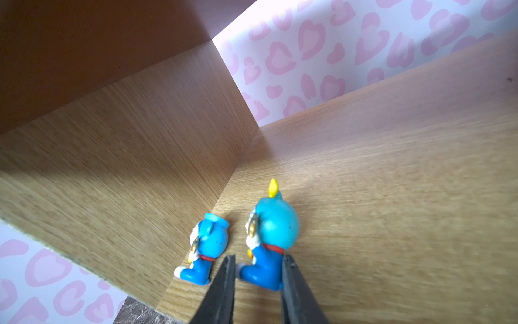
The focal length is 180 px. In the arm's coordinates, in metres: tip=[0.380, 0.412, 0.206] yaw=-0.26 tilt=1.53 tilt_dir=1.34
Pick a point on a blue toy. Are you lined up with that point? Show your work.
Blue toy: pixel (276, 224)
Spot straight below the gripper: (258, 266)
Error right in the image ≈ 0.014 m
Error up in the image ≈ 0.016 m
Image right, in the arm's axes = (cos(yaw), sin(yaw)) = (cos(-0.26), sin(-0.26)) = (0.966, -0.257)
Image up, in the arm's axes = (-sin(yaw), cos(yaw)) = (0.257, 0.966)
Move = error right × image right + error up × image up = 0.014 × (0.966, -0.257) + 0.016 × (0.257, 0.966) = (0.018, 0.012) m
New position = tip + move = (0.380, 0.412) + (0.018, 0.012) = (0.398, 0.424) m
Distance to move = √(0.018² + 0.012²) = 0.022 m
Lined up (within 0.02 m)? 0.022 ≥ 0.02, so no
